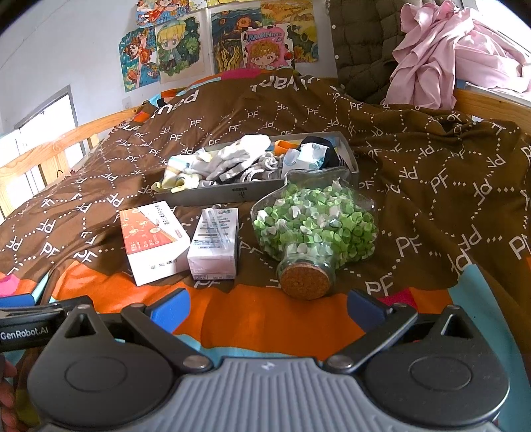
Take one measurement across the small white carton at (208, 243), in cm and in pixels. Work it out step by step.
True size ~ 5.5 cm
Endpoints: (191, 243), (237, 244)
Apparent size = sqrt((237 - 191)**2 + (244 - 243)**2) = 46 px
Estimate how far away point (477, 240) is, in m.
0.185
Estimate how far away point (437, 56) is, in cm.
35.1
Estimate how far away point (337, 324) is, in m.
0.196
